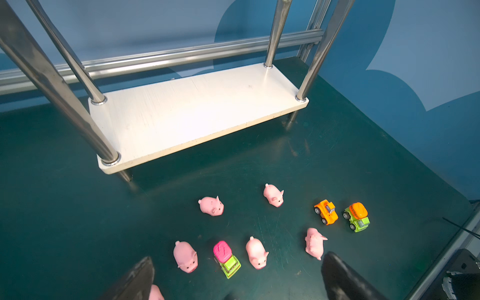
Does the orange car fall inside a 7in radius around the gripper's fingertips?

No

Should the gripper move to the right or to the left in order to line up with the pink pig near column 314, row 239?

Right

